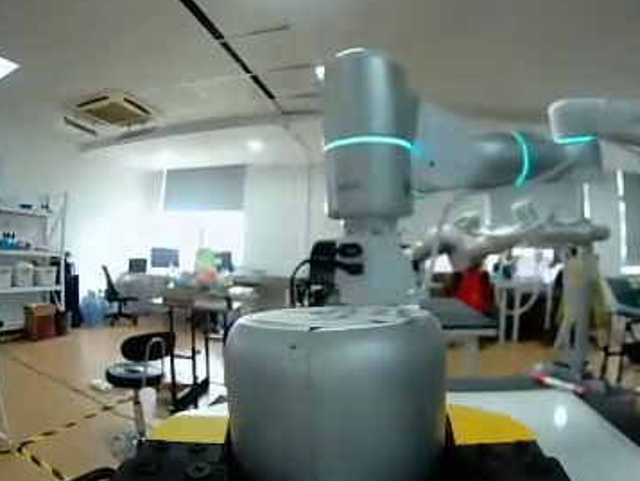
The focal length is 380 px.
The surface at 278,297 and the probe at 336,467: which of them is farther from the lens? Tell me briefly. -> The farther one is the surface at 278,297.
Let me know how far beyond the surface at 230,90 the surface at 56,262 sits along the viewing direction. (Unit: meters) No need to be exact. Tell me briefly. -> The surface at 56,262 is farther by 0.6m.
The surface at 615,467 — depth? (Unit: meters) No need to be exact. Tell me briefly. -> Maybe 0.3m.
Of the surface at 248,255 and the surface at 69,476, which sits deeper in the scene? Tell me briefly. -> Farther: the surface at 248,255
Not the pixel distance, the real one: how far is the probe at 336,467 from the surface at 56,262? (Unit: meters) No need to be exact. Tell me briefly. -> It comes to 5.3m.
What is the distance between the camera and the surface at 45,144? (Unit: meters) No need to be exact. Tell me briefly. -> It's about 4.0m away.
